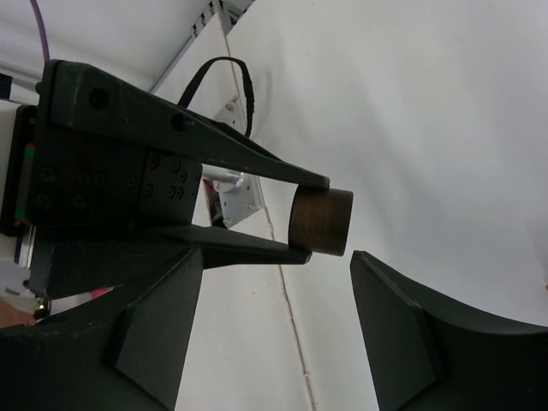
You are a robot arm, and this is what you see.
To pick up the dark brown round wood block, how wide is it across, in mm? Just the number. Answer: 29
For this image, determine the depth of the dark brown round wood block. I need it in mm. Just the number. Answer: 169
